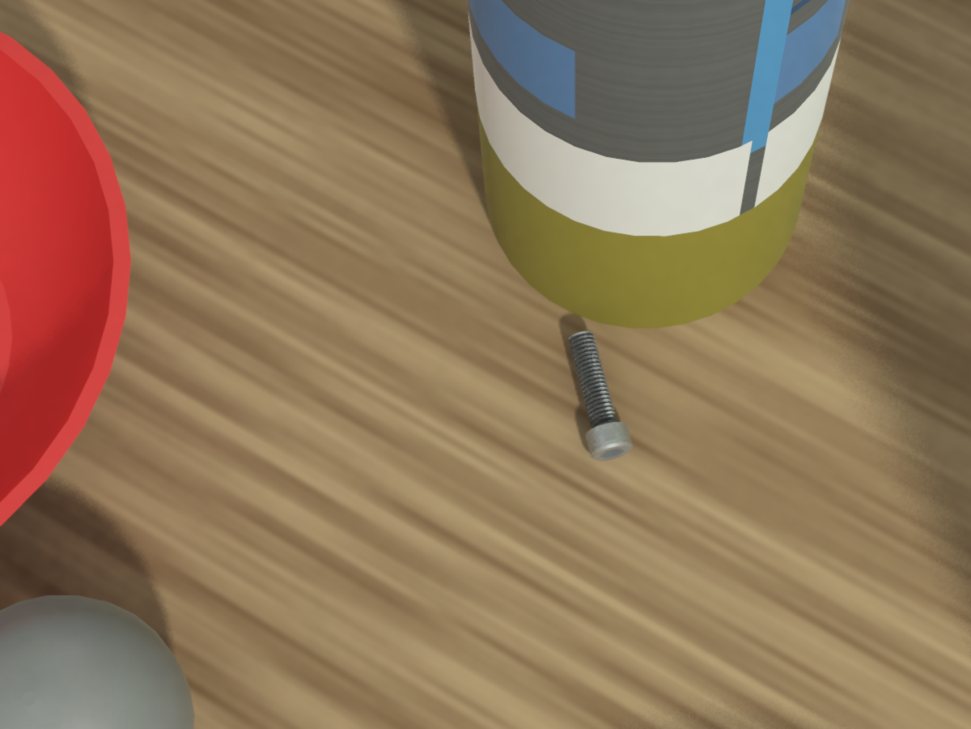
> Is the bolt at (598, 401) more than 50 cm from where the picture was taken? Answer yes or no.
no
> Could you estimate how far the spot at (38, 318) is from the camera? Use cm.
37.4
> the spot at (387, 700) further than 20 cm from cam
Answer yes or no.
yes
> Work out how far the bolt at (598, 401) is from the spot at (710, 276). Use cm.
3.0
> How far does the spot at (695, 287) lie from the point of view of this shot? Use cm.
36.3
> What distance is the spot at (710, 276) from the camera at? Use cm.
36.1
